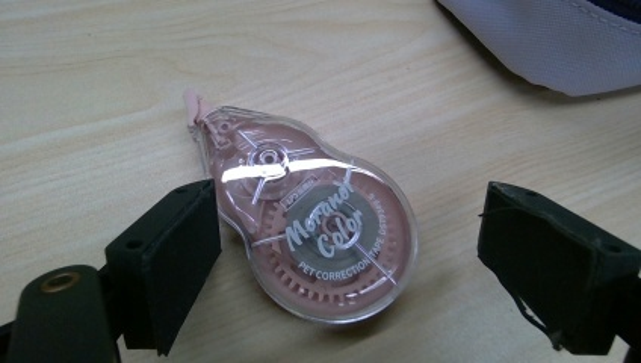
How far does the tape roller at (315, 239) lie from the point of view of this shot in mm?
99 mm.

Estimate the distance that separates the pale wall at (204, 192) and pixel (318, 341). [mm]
Not in frame.

